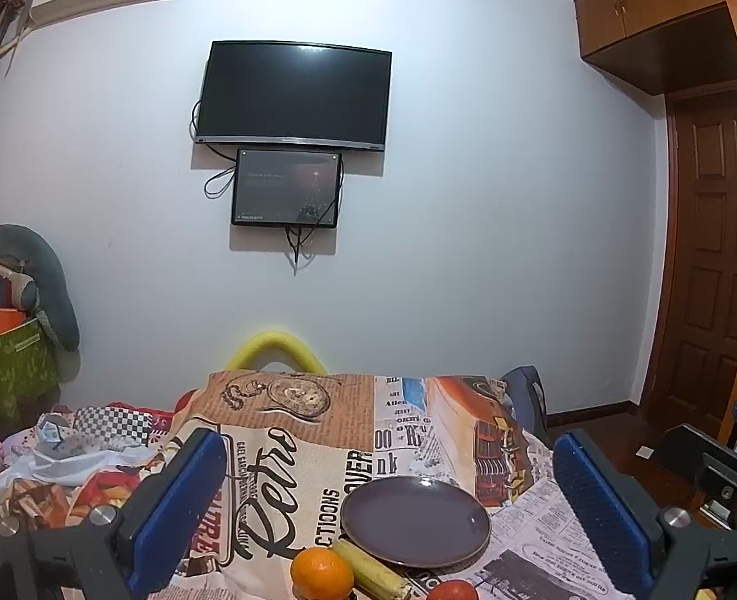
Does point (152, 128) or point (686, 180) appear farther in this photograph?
point (686, 180)

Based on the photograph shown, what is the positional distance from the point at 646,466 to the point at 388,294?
5.046 ft

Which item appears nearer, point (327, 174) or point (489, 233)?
point (327, 174)

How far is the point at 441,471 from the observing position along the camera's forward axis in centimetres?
57.7

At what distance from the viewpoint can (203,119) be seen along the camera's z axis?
1.278 m

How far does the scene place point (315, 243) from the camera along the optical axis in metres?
1.517

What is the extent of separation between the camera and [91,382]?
1.385 meters

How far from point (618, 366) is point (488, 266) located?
1149mm

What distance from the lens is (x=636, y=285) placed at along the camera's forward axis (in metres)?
1.927

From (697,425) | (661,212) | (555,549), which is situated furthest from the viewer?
(661,212)

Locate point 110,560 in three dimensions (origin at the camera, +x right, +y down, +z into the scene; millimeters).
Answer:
(-50, 48, 50)

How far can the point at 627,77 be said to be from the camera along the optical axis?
5.431 ft

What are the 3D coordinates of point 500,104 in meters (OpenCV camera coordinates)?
(0.591, -0.904, 1.579)

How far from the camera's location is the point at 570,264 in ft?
5.856

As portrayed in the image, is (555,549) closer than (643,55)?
Yes

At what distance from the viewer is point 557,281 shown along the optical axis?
178.5cm

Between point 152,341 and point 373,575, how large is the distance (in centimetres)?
140.9

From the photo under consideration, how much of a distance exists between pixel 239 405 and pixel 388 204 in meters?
1.084

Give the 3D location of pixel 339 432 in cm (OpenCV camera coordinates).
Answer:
(-5.3, 23.8, 68.7)

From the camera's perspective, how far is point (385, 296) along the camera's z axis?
1.610 metres

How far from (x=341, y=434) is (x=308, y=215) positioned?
3.070 ft

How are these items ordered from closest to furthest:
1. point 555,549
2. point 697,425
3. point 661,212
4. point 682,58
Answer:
point 555,549, point 682,58, point 697,425, point 661,212

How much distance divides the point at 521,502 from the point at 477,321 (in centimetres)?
127.1
